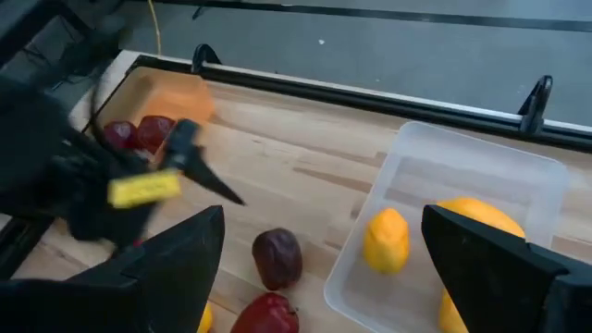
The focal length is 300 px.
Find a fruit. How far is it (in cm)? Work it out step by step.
Pixel: (276, 252)
Opposite edges: (269, 230), (288, 287)
Size in the image = sqrt((288 - 269)^2 + (287 - 230)^2) = 60 px
Actual size: about 7.4 cm
Distance = focal length * actual size / size in the image = 300 * 7.4 / 60 = 37.0 cm
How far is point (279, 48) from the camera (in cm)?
200.2
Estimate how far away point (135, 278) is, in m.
0.059
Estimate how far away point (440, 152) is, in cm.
42.3
